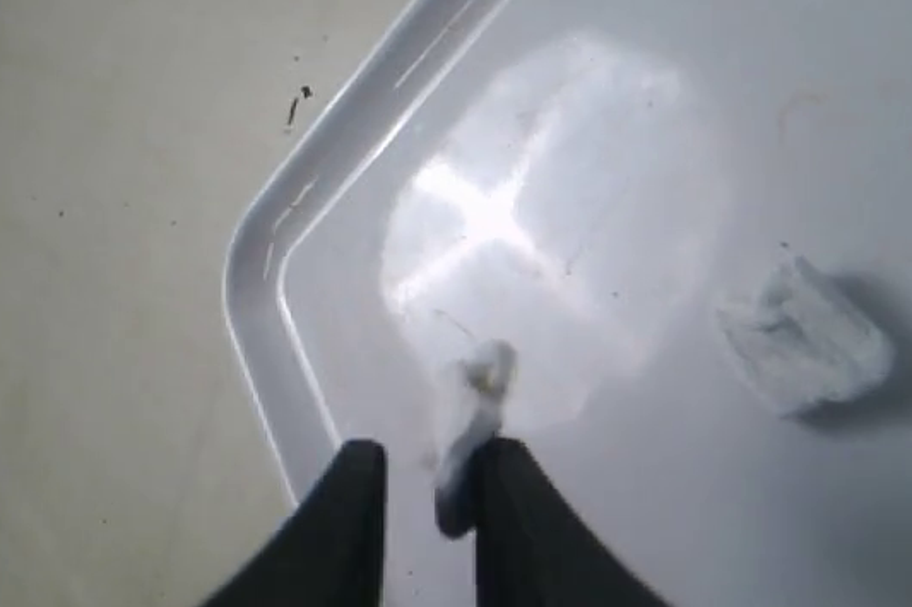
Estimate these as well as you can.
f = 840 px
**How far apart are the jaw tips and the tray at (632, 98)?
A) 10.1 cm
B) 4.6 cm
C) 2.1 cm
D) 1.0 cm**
A

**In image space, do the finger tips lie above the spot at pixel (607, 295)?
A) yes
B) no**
B

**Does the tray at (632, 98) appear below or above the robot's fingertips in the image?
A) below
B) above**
B

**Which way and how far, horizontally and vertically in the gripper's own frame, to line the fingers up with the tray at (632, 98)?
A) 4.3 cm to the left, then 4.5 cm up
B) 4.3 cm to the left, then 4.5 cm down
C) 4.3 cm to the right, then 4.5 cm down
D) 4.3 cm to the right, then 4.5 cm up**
D

